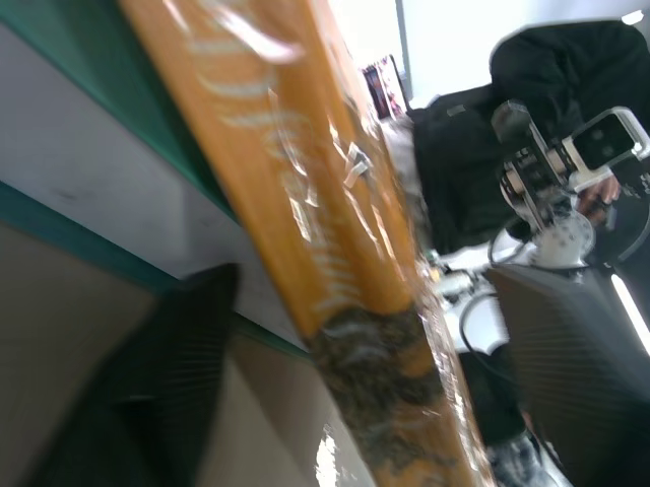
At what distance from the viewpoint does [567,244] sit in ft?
1.255

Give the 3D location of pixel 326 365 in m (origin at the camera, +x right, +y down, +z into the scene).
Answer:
(0.000, 0.026, 0.088)

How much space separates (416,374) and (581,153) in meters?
0.417

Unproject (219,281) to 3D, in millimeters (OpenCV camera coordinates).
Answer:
(-22, 8, 86)

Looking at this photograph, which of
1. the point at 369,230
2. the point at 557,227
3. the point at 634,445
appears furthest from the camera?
the point at 557,227

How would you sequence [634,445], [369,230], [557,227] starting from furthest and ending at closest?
[557,227] > [369,230] > [634,445]

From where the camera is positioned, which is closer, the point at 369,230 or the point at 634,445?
the point at 634,445

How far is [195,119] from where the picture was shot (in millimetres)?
67

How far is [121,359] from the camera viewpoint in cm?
6.5

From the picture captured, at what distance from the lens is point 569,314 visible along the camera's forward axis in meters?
0.069

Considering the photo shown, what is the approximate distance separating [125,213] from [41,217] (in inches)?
0.55

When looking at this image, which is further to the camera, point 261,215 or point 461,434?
point 461,434

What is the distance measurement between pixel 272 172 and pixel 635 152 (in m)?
0.405

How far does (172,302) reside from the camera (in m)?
0.074

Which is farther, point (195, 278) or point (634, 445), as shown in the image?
point (195, 278)

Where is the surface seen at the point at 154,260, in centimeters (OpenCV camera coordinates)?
(-3.9, 0.3, 9.1)

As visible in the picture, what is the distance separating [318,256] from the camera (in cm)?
7.7

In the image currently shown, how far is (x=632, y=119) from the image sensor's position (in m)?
0.378

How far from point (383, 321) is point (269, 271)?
2.6cm

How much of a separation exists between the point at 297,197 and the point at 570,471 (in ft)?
0.224

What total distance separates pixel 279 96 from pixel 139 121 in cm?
2.4

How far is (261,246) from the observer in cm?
7.4

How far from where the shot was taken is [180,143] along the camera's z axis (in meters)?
0.073
